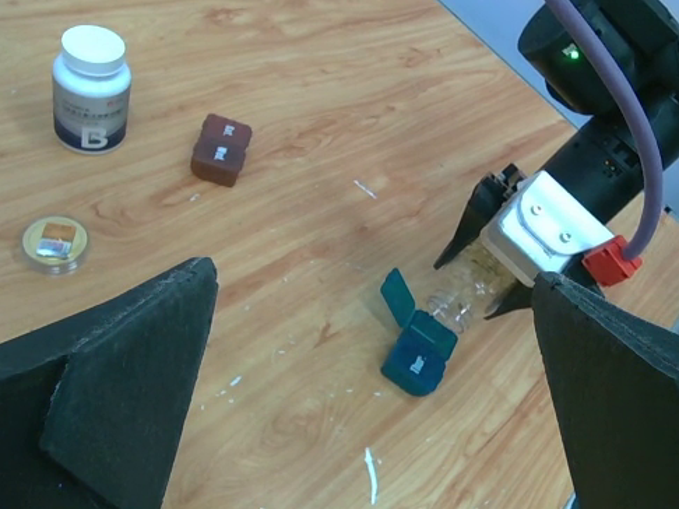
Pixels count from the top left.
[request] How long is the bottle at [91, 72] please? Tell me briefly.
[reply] It's about 9.4 cm long.
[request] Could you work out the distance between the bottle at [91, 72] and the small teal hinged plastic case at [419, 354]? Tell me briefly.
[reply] That's roughly 29.9 cm.
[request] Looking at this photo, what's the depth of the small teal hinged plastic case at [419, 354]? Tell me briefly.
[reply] It's about 39.4 cm away.
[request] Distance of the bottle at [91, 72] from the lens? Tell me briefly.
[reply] Estimated at 36.4 cm.
